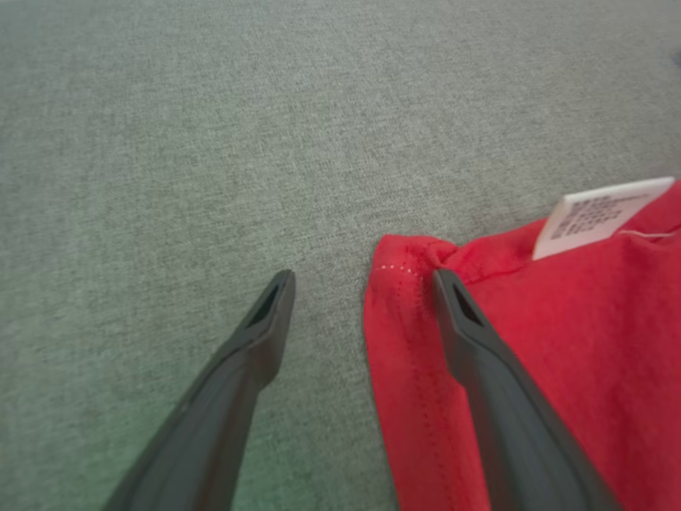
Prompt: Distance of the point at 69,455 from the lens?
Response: Approximately 9.2 cm.

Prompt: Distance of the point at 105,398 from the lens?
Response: Approximately 9.8 cm.

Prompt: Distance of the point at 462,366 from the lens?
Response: Approximately 7.9 cm.

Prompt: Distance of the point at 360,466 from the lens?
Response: Approximately 9.2 cm.

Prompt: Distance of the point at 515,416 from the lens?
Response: Approximately 6.1 cm.

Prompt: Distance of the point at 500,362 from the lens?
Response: Approximately 7.1 cm.

